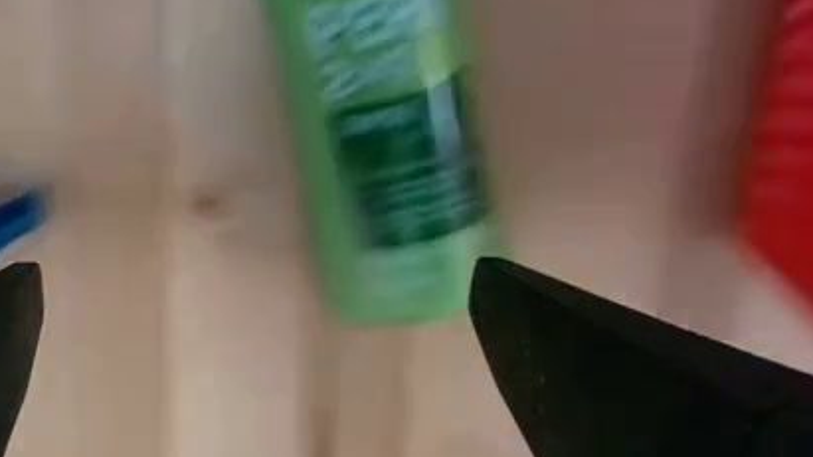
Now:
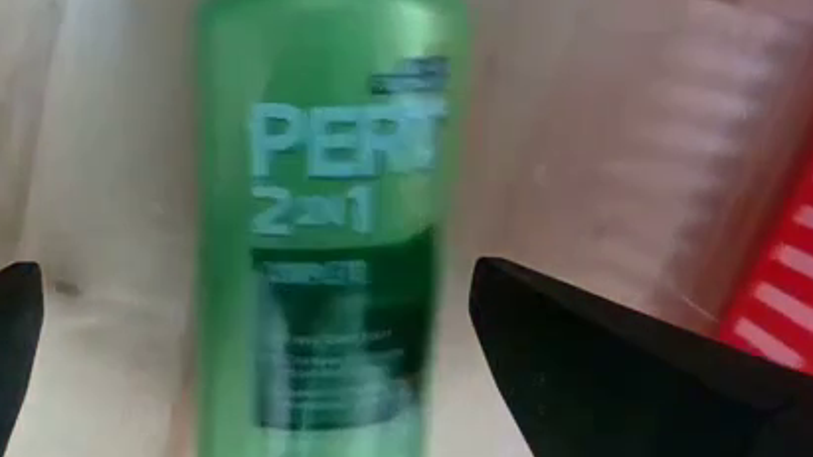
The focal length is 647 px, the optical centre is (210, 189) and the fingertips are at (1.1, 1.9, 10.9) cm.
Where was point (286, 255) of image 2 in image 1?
[351, 111]
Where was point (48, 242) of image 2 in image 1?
[190, 168]
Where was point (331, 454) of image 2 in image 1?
[433, 259]
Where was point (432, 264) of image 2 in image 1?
[468, 97]
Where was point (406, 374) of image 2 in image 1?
[473, 185]
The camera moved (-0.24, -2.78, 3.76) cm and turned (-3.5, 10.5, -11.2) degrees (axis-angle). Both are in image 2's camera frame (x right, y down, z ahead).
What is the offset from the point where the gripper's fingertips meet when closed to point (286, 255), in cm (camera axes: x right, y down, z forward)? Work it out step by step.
Match in image 1: (351, 111)
Lens distortion: small
Corrected for the turn = (351, 111) rotated by (3.5, -10.5, 11.2) degrees = (248, 90)
Shift in y = 90 − 255 = -165 px
Pixels from centre = 90 − 189 = -99 px
Depth = (focal length × move down − pixels from centre × move ahead) / shift = (647 × (-2.78) − (-99) × 3.76) / (-165) = (-1798.66 − (-372.24)) / (-165) = -1426.42 / (-165) = 8.6 cm
Right of the camera = (x − centre x) × depth / focal length = (286 − 210) × 8.6 / 647 = 1.0 cm
Down from the camera = (y − centre y) × depth / focal length = (255 − 189) × 8.6 / 647 = 0.9 cm
From the fingertips = (right, down, depth) − fingertips = (1.0, 0.9, 8.6) − (1.1, 1.9, 10.9) = (-0.1, -1.0, -2.3) cm
Is that point where the fingertips would close? maybe
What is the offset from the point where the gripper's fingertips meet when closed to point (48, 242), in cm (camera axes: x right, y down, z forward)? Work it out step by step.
Match in image 1: (190, 168)
Lens distortion: small
Corrected for the turn = (190, 168) rotated by (3.5, -10.5, 11.2) degrees = (78, 112)
Shift in y = 112 − 242 = -130 px
Pixels from centre = 112 − 189 = -77 px
Depth = (focal length × move down − pixels from centre × move ahead) / shift = (647 × (-2.78) − (-77) × 3.76) / (-130) = (-1798.66 − (-289.52)) / (-130) = -1509.14 / (-130) = 11.6 cm
Right of the camera = (x − centre x) × depth / focal length = (48 − 210) × 11.6 / 647 = -2.9 cm
Down from the camera = (y − centre y) × depth / focal length = (242 − 189) × 11.6 / 647 = 1.0 cm
From the fingertips = (right, down, depth) − fingertips = (-2.9, 1.0, 11.6) − (1.1, 1.9, 10.9) = (-4.0, -0.9, 0.7) cm
Is that point where the fingertips would close? maybe
